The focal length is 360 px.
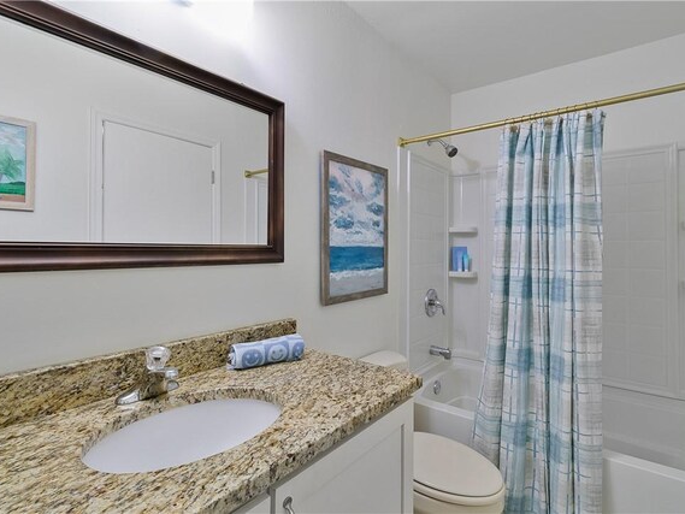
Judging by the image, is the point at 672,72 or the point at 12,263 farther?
the point at 672,72

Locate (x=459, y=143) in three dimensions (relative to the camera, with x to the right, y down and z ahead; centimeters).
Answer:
(89, -86, 268)

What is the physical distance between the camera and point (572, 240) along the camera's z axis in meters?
1.44

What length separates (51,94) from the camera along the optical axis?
830mm

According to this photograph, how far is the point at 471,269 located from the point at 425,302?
54 centimetres

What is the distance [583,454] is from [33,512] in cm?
167

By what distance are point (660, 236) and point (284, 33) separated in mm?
2278

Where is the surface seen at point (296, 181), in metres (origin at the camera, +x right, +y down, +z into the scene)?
(-0.18, -0.31, 1.44)

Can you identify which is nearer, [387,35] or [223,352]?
[223,352]

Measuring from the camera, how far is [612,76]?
215 centimetres

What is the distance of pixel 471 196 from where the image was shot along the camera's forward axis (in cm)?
265

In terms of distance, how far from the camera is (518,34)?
194 cm

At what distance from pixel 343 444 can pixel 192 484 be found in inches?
12.7

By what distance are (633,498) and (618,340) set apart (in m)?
1.06

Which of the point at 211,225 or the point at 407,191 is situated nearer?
the point at 211,225

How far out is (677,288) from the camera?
1956mm

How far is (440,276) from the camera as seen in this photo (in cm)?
252

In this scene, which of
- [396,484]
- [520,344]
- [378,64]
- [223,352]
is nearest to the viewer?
[396,484]

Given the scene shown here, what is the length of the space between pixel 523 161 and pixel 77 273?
1.70 m

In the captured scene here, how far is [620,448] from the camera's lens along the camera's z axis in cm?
200

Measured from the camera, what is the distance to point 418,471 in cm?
134

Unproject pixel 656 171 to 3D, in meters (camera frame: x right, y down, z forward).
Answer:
(1.83, -0.50, 2.02)

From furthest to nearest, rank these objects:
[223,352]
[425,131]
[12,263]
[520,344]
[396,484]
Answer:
[425,131] > [520,344] > [223,352] > [396,484] > [12,263]
